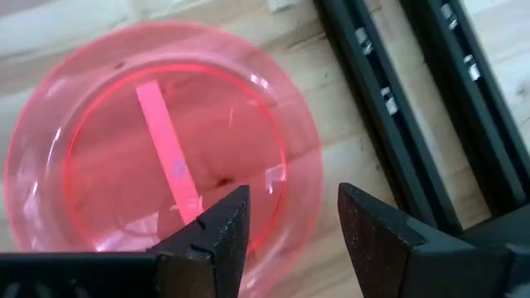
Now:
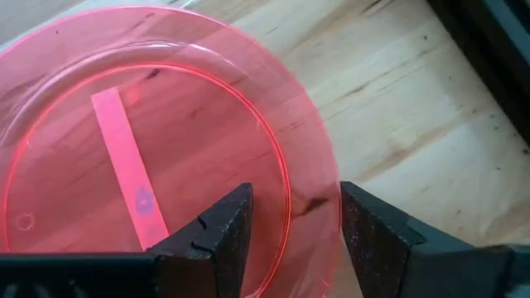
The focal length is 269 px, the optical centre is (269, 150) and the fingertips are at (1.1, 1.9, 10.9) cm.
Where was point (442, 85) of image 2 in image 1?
[332, 111]
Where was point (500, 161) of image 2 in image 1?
[362, 172]
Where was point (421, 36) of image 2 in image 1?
[324, 73]
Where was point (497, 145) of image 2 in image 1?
[361, 160]
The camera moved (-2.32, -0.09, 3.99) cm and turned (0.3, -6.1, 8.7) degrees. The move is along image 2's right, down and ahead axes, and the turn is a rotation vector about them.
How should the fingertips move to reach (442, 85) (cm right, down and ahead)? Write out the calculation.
Match in image 1: (332, 111)
Lens distortion: small
Without the rotation = (332, 111) rotated by (-0.3, 6.1, -8.7) degrees = (356, 100)
Parallax in x = 356 - 442 = -86 px
Pixels from centre = 356 - 269 = 87 px
Depth = (focal length * move right - pixels from centre * move ahead) / parallax = (269 * (-2.32) - 87 * 3.99) / (-86) = (-624.08 - 347.13) / (-86) = -971.21 / (-86) = 11.3 cm
Right of the camera = (x - centre x) * depth / focal length = (442 - 269) * 11.3 / 269 = 7.3 cm
Down from the camera = (y - centre y) * depth / focal length = (85 - 150) * 11.3 / 269 = -2.7 cm
Offset = (right, down, depth) - fingertips = (7.3, -2.7, 11.3) - (1.1, 1.9, 10.9) = (6.2, -4.6, 0.4) cm
If I closed now, would that point be between the fingertips? no
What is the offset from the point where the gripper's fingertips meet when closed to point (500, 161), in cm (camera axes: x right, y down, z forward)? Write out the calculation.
Match in image 1: (362, 172)
Lens distortion: small
Without the rotation = (362, 172) rotated by (-0.3, 6.1, -8.7) degrees = (398, 157)
Parallax in x = 398 - 500 = -102 px
Pixels from centre = 398 - 269 = 129 px
Depth = (focal length * move right - pixels from centre * move ahead) / parallax = (269 * (-2.32) - 129 * 3.99) / (-102) = (-624.08 - 514.71) / (-102) = -1138.79 / (-102) = 11.2 cm
Right of the camera ~ 9.8 cm
Down from the camera ~ 0.5 cm
Offset = (right, down, depth) - fingertips = (9.8, 0.5, 11.2) - (1.1, 1.9, 10.9) = (8.7, -1.4, 0.3) cm
If I closed now, would that point be between the fingertips? no
